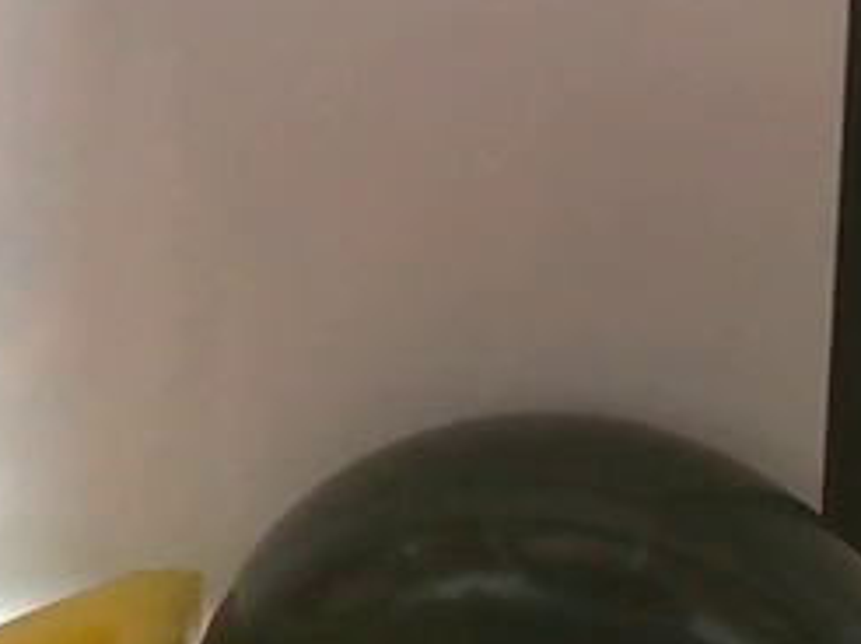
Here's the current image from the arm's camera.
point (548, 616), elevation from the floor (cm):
1.8
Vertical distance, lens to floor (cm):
8.6
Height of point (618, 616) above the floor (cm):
1.8
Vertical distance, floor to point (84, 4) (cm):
0.0
